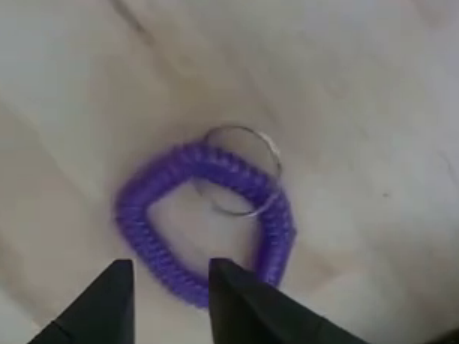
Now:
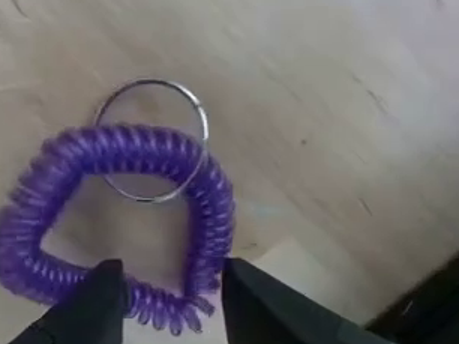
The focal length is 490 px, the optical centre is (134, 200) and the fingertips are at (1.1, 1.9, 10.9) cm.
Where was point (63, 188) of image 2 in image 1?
[163, 186]
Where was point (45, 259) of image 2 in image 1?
[151, 243]
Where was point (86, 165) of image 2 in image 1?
[185, 173]
